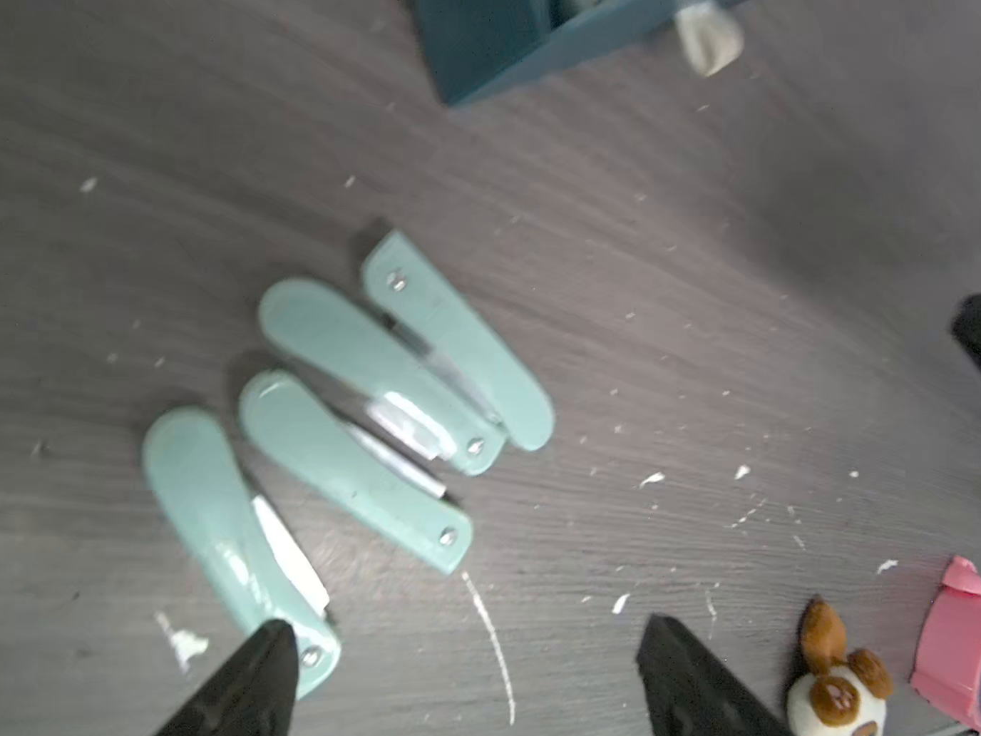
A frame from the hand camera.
The three-part move needed to put the fingertips on the mint knives at pixel (341, 351) is 1.5 inches to the left, 1.0 inches up and 3.1 inches forward.
